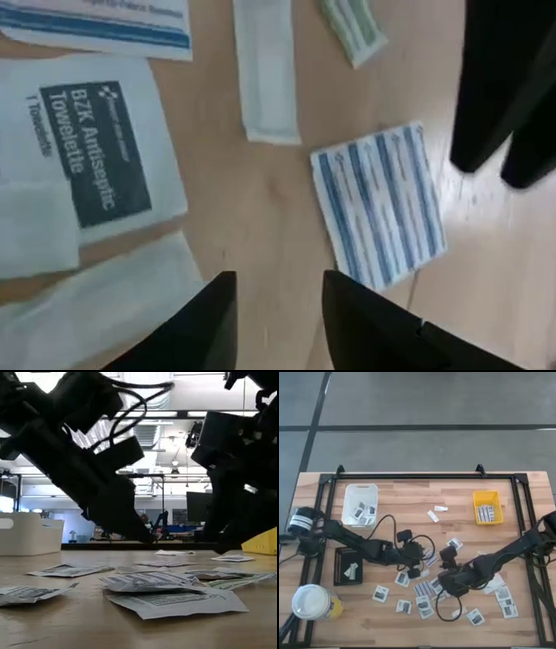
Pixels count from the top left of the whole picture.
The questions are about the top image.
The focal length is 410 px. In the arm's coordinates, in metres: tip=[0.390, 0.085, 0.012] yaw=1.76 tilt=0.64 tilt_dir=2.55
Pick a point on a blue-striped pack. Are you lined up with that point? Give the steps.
Blue-striped pack: at (379, 200)
Going straight down, the gripper lands at: (247, 285)
Gap right in the picture ≈ 0.060 m
Gap up in the picture ≈ 0.032 m
Picture right, in the arm's axes = (cos(yaw), sin(yaw)) = (cos(1.76), sin(1.76)) = (-0.188, 0.982)
Picture up, in the arm's axes = (-sin(yaw), cos(yaw)) = (-0.982, -0.188)
Move = gap right × picture right + gap up × picture up = 0.060 × (-0.188, 0.982) + 0.032 × (-0.982, -0.188) = (-0.043, 0.053) m
New position = tip + move = (0.390, 0.085) + (-0.043, 0.053) = (0.347, 0.138) m
Distance to move = √((-0.043)² + 0.053²) = 0.068 m
Lined up (within 0.02 m)? 0.068 ≥ 0.02, so no
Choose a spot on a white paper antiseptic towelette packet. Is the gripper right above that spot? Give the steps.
White paper antiseptic towelette packet: at (63, 132)
Going straight down, the gripper lands at: (247, 285)
Gap right in the picture ≈ -0.055 m
Gap up in the picture ≈ 0.041 m
Picture right, in the arm's axes = (cos(yaw), sin(yaw)) = (cos(1.76), sin(1.76)) = (-0.188, 0.982)
Picture up, in the arm's axes = (-sin(yaw), cos(yaw)) = (-0.982, -0.188)
Move = gap right × picture right + gap up × picture up = -0.055 × (-0.188, 0.982) + 0.041 × (-0.982, -0.188) = (-0.030, -0.062) m
New position = tip + move = (0.390, 0.085) + (-0.030, -0.062) = (0.360, 0.023) m
Distance to move = √((-0.030)² + (-0.062)²) = 0.069 m
Lined up (within 0.02 m)? 0.069 ≥ 0.02, so no
